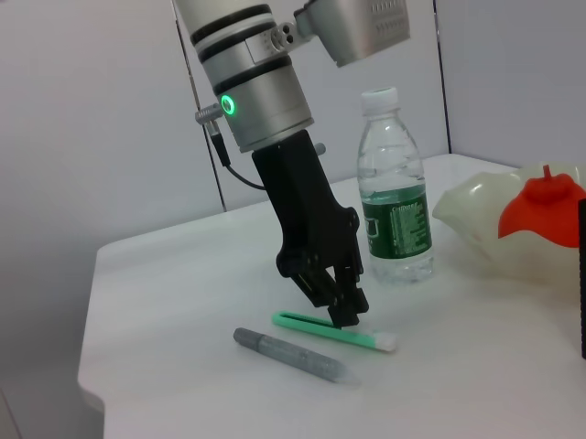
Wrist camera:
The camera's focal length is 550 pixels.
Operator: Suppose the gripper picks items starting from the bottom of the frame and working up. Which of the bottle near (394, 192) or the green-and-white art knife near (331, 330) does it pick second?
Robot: The bottle.
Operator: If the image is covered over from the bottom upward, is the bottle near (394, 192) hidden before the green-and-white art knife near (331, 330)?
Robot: No.
